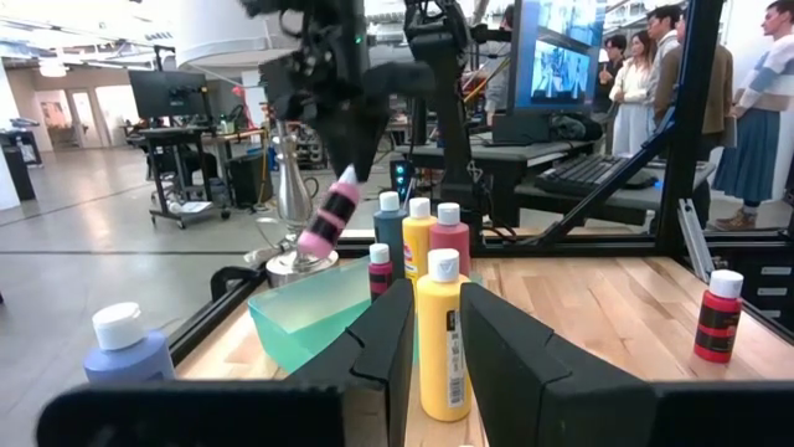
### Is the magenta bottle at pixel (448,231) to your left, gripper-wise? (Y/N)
N

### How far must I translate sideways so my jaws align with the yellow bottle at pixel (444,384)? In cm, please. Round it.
3 centimetres to the right

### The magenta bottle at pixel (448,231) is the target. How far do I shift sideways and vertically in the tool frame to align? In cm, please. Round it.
5 centimetres to the right; 12 centimetres down

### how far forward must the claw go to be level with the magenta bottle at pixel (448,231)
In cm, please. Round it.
approx. 36 centimetres

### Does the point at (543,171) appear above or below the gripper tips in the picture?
above

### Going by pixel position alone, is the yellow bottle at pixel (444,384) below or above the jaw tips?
below

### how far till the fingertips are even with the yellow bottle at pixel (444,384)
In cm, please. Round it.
approx. 20 centimetres

